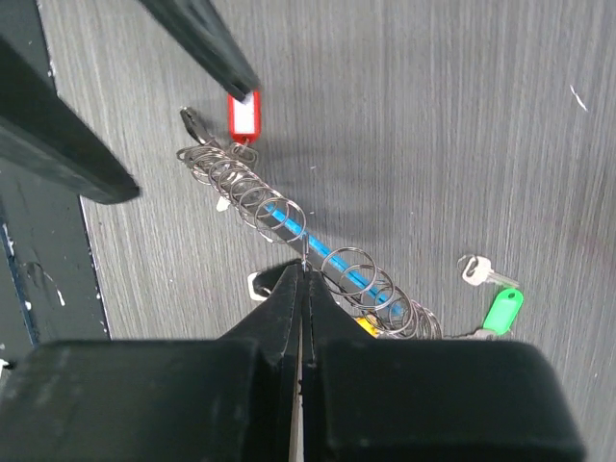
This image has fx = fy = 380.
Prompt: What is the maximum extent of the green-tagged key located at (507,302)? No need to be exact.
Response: 4 cm

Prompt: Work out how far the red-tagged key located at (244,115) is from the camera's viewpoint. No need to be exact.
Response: 26 cm

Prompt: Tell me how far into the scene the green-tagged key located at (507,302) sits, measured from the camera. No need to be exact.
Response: 32 cm

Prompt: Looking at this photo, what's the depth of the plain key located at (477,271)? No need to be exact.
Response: 31 cm

